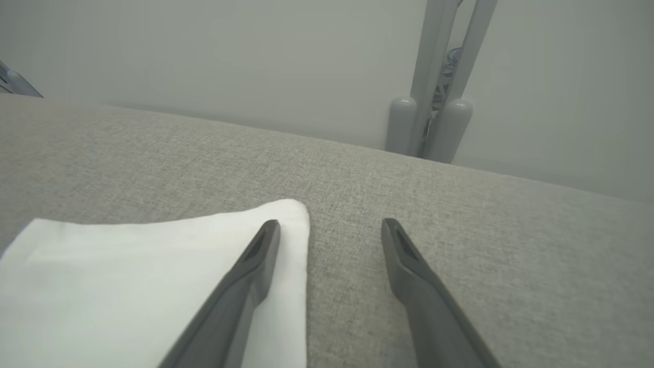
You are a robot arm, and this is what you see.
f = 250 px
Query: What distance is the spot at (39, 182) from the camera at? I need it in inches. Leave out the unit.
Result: 6.5
